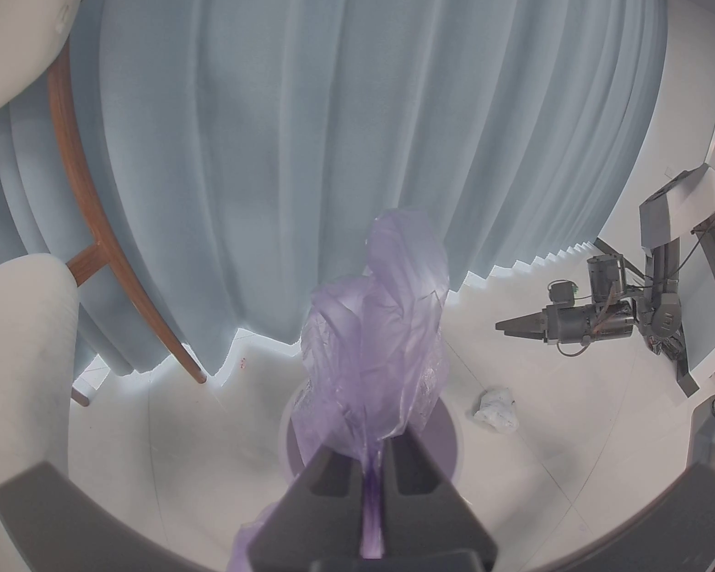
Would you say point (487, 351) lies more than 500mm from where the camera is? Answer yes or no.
Yes
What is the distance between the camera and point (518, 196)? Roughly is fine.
643mm
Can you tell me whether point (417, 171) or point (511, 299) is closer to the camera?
Point (417, 171)
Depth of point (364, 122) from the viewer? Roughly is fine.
341mm
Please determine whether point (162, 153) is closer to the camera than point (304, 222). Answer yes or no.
Yes
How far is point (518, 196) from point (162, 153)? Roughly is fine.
885mm
